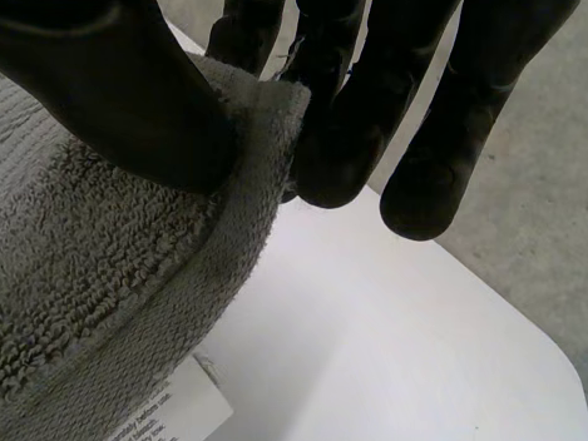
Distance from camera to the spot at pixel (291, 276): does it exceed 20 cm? Yes
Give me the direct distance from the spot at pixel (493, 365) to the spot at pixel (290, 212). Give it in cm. Around 21.6 cm
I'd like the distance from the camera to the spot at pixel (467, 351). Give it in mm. Around 415 mm
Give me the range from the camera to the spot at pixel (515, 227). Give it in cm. Around 55.0 cm
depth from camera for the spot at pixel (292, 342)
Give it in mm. Around 286 mm
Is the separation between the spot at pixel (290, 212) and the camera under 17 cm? No
